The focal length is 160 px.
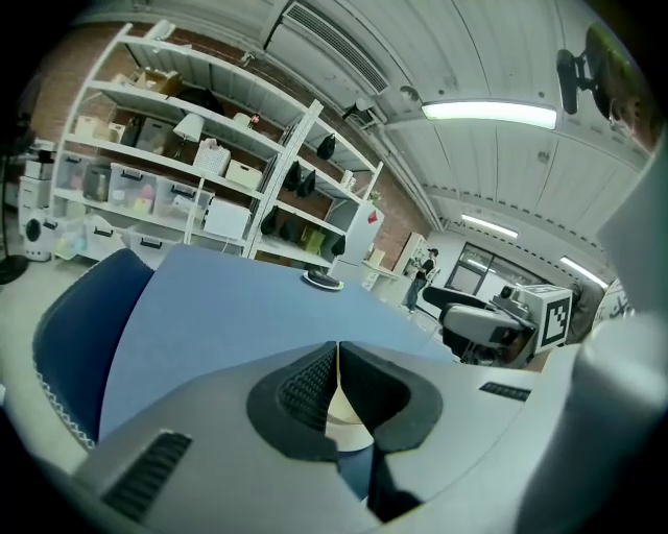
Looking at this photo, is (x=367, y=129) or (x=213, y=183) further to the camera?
(x=367, y=129)

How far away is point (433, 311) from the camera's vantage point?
12.276 feet

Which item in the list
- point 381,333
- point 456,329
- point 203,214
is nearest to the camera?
point 456,329

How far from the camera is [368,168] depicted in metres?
1.601

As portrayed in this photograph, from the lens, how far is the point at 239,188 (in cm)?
99.0

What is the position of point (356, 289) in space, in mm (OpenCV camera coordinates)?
(99, 114, 724)

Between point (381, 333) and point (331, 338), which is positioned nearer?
point (331, 338)

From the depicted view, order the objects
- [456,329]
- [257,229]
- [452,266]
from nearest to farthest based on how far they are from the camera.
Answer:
1. [456,329]
2. [257,229]
3. [452,266]

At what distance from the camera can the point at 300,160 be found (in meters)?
1.162

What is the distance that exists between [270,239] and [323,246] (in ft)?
2.281

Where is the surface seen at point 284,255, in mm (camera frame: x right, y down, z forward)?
(-487, -97, 1464)

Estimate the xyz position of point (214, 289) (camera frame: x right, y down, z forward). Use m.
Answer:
(-0.244, 0.049, 0.270)

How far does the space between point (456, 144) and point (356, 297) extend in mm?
2555

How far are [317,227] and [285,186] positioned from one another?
0.993m

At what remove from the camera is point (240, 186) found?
0.983 metres

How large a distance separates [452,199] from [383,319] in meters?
3.406

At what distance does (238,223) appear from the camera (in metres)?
1.052

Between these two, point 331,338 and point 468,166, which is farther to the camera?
point 468,166

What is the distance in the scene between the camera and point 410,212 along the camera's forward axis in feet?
11.190

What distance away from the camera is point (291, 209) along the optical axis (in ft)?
4.361

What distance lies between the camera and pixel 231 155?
1.249m

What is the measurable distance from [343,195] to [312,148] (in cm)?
71.1

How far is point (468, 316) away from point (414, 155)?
323.9 centimetres
